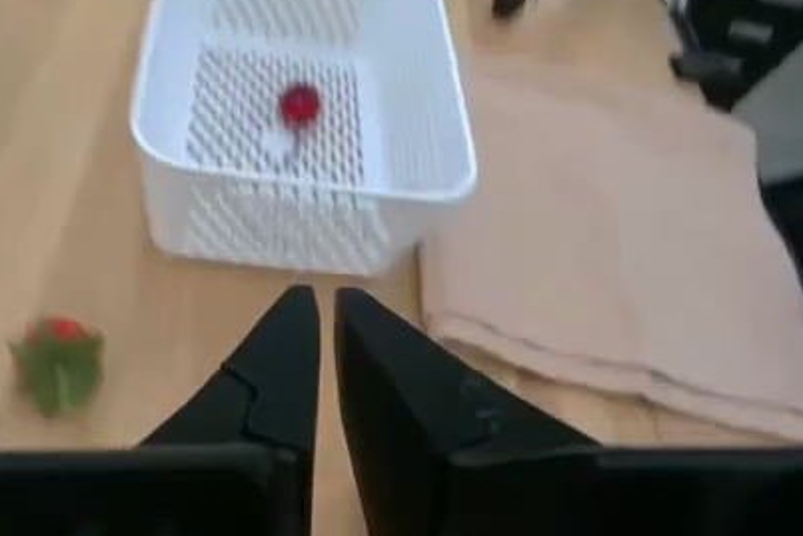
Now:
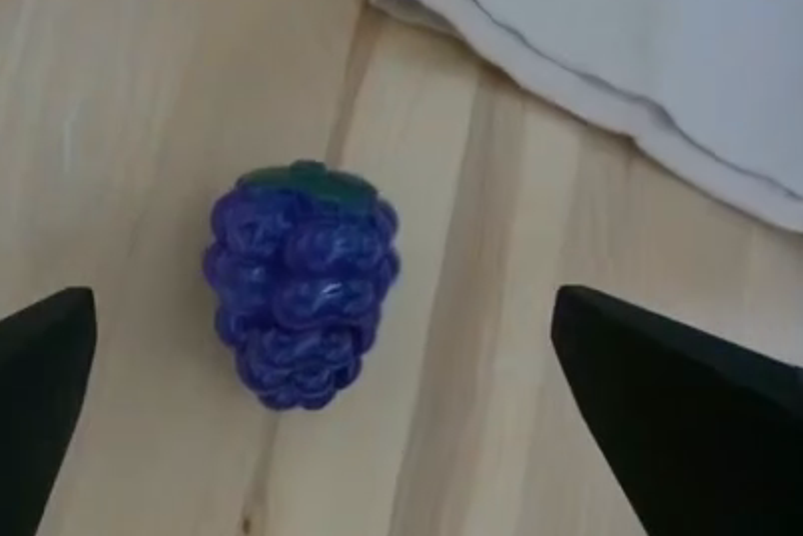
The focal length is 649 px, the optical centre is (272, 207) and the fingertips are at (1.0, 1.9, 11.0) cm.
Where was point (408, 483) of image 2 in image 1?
out of view
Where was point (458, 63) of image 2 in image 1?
[500, 372]
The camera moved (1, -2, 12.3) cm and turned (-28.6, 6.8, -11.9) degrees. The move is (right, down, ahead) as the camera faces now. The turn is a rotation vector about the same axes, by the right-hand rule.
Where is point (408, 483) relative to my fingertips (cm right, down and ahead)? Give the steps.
In image 1: out of view, so can't triangulate
Depth ≈ 19.7 cm
Right of the camera = (x − centre x) × depth / focal length = (408 − 272) × 19.7 / 649 = 4.1 cm
Down from the camera = (y − centre y) × depth / focal length = (483 − 207) × 19.7 / 649 = 8.4 cm
From the fingertips = (right, down, depth) − fingertips = (4.1, 8.4, 19.7) − (1.0, 1.9, 11.0) = (3.1, 6.5, 8.7) cm
Between the fingers? no
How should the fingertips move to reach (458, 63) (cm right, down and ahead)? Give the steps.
In image 1: (500, 372)
Lens distortion: small
With the camera's turn undone = (500, 372) rotated by (28.6, -6.8, 11.9) degrees = (410, 77)
Shift in x = 410 − 458 = -48 px
Pixels from centre = 410 − 272 = 138 px
Depth = (focal length × move right − pixels from centre × move ahead) / shift = (649 × 1 − 138 × 12.3) / (-48) = (649 − 1697.4) / (-48) = -1048.4 / (-48) = 21.8 cm
Right of the camera = (x − centre x) × depth / focal length = (458 − 272) × 21.8 / 649 = 6.2 cm
Down from the camera = (y − centre y) × depth / focal length = (63 − 207) × 21.8 / 649 = -4.8 cm
From the fingertips = (right, down, depth) − fingertips = (6.2, -4.8, 21.8) − (1.0, 1.9, 11.0) = (5.2, -6.7, 10.8) cm
Between the fingers? no
